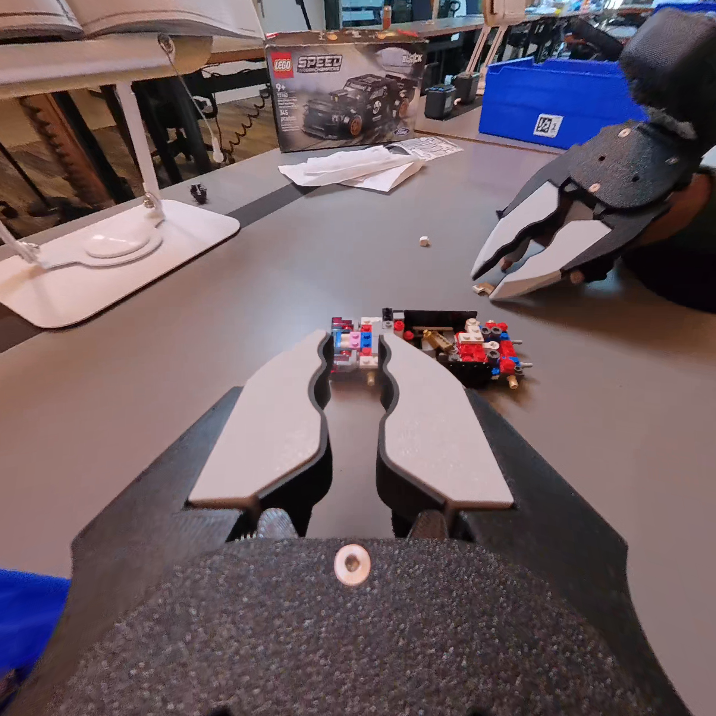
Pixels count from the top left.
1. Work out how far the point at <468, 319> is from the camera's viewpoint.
9.1in
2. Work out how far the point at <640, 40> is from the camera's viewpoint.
6.2in
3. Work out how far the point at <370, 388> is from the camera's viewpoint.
8.5in
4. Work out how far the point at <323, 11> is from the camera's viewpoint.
186.1in
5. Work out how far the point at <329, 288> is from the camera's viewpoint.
11.5in
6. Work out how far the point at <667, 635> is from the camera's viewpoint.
5.1in
